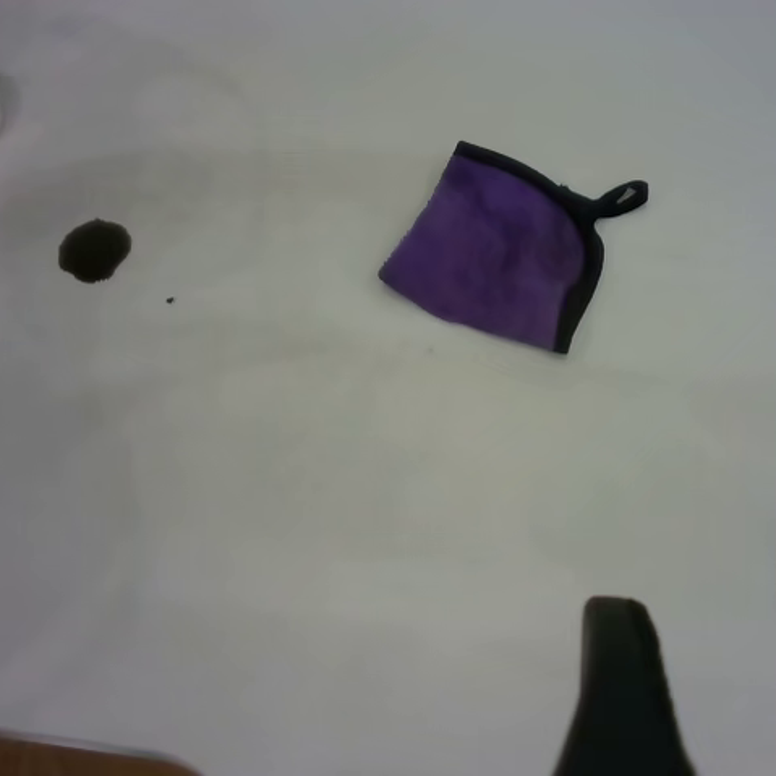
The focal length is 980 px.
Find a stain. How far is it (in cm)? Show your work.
Position in the image: (94, 250)
Edges: (73, 274), (115, 223)
Size in the image = sqrt((115 - 73)^2 + (274 - 223)^2) = 66 px
Physical size ≈ 4.1 cm
Distance = focal length * physical size / size in the image = 980 * 4.1 / 66 = 60.9 cm
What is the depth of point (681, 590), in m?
0.492
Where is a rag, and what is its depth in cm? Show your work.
Position in the image: (486, 266)
Edges: (432, 193), (599, 280)
Size in the image = sqrt((599 - 432)^2 + (280 - 193)^2) = 188 px
Physical size ≈ 11.4 cm
Distance = focal length * physical size / size in the image = 980 * 11.4 / 188 = 59.4 cm
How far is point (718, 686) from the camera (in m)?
0.469
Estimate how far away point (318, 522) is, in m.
0.505
